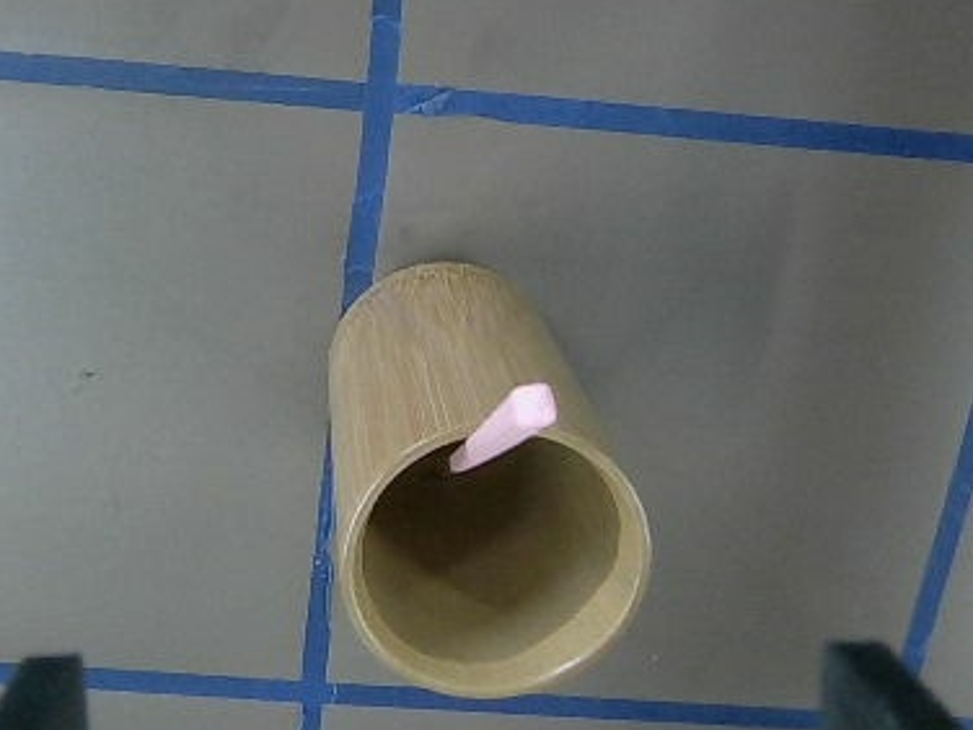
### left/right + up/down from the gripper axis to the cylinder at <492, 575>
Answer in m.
It's 0.029 metres to the right and 0.065 metres down.

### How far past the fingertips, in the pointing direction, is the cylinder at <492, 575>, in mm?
Roughly 204 millimetres ahead of the tips.

